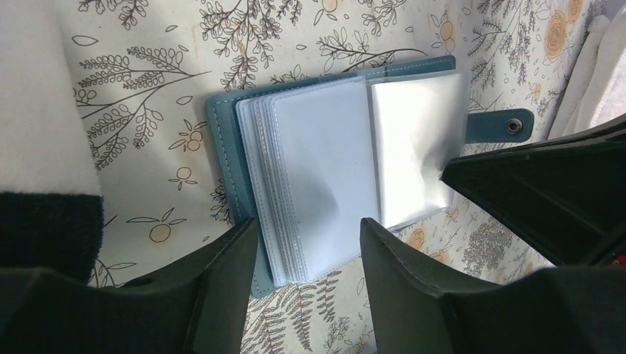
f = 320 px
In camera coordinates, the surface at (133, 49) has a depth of 117 mm.
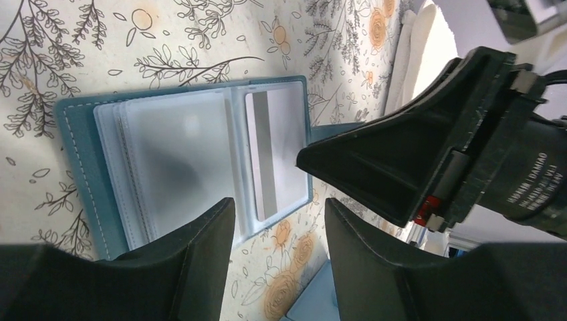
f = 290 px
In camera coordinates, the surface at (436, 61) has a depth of 345 mm.
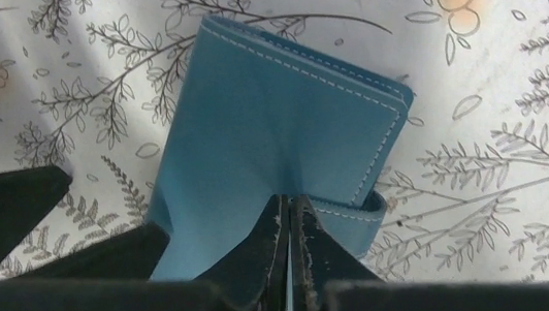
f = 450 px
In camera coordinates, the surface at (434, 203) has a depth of 170 mm.
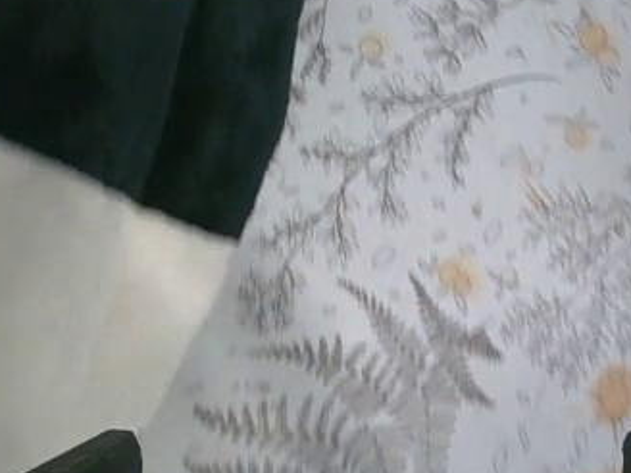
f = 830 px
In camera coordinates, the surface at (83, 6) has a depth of 199 mm.
